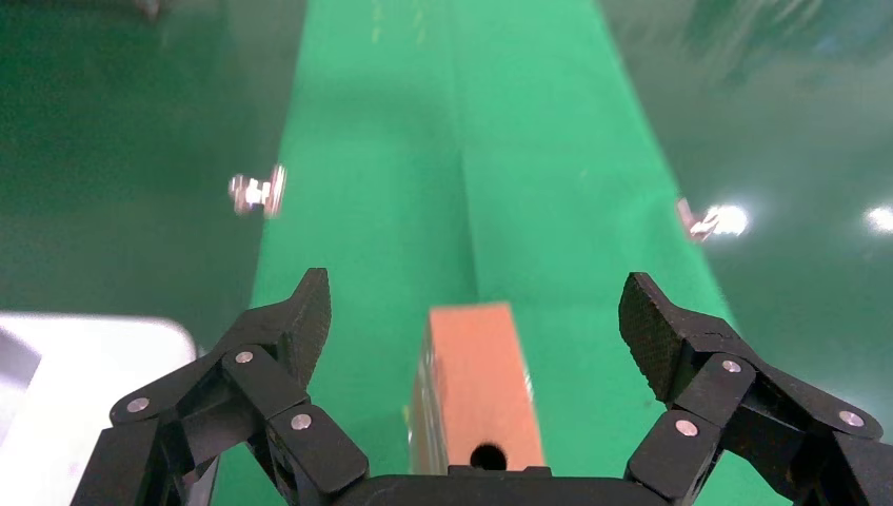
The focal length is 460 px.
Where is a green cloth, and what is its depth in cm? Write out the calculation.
Pixel: (481, 190)
Endpoints: (265, 236), (685, 238)
Apparent size = √((685 − 265)² + (238 − 236)²) = 420 px
Physical size ≈ 55.3 cm
Distance from the camera = focal length × physical size / apparent size = 460 × 55.3 / 420 = 60.6 cm
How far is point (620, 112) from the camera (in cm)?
74.7
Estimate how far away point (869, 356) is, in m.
0.541
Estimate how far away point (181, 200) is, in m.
0.607
